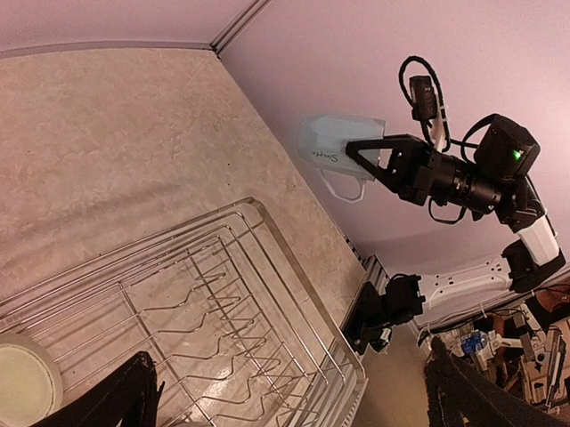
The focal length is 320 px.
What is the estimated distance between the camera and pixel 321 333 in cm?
55.2

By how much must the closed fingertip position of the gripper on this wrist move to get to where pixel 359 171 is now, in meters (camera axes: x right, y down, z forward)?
(0.087, -0.102, 0.276)

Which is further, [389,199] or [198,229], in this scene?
[389,199]

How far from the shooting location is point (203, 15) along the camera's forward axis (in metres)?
0.628

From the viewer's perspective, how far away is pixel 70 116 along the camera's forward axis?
367 millimetres

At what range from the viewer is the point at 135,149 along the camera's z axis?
1.424 feet

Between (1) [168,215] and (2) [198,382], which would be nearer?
(2) [198,382]

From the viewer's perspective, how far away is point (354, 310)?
2.162ft

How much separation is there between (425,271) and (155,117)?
0.749m

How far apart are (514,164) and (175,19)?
0.692m

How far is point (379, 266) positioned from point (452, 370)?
80.1 centimetres

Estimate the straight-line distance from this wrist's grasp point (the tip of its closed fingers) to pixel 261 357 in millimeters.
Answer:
376

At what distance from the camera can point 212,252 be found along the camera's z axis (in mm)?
460

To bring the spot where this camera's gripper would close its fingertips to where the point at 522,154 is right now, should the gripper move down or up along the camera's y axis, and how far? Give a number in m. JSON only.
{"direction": "up", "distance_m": 0.118}

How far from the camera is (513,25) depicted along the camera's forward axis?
0.463 metres

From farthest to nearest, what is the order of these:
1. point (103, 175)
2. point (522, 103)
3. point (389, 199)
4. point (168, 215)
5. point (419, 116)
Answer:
1. point (389, 199)
2. point (522, 103)
3. point (168, 215)
4. point (103, 175)
5. point (419, 116)

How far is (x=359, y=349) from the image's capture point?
0.598 metres

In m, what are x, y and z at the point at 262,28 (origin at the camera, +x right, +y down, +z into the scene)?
(-0.063, -0.491, 0.735)

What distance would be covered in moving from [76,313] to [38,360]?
151 millimetres

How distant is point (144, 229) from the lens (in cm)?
39.2

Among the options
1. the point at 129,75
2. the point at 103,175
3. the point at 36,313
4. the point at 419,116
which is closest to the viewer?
the point at 36,313

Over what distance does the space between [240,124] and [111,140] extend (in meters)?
0.318

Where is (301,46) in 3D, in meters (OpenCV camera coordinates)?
(0.039, -0.417, 0.709)

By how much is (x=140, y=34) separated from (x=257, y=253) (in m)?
0.523

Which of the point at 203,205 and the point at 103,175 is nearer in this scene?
the point at 103,175

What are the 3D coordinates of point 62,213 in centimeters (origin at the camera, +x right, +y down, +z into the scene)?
(-26.7, 0.0, 31.1)

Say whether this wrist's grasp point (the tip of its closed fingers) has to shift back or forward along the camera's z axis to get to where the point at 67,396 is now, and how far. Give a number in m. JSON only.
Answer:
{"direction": "forward", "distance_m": 0.132}
